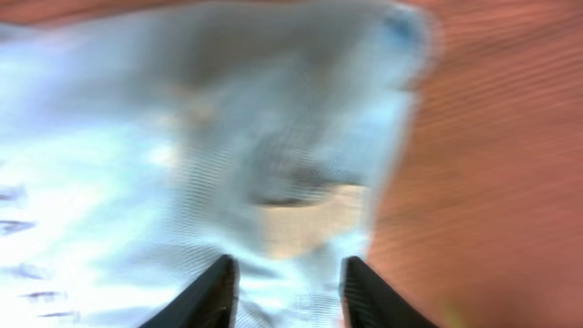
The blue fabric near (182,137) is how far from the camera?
147mm

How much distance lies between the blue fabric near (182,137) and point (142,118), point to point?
20mm

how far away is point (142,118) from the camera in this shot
140mm

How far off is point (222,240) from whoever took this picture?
182mm

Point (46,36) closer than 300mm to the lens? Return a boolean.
True

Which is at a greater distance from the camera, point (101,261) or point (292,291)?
Point (292,291)

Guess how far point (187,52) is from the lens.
128mm

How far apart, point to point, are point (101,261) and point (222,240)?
76mm

